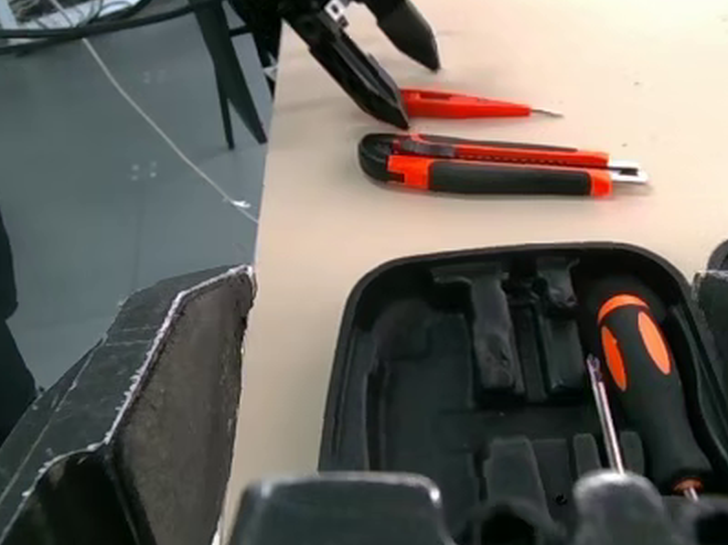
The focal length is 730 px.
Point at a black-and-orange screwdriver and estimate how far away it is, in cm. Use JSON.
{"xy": [642, 377], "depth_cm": 26.5}
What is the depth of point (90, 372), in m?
0.065
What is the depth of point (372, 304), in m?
0.302
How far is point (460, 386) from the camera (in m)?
0.288
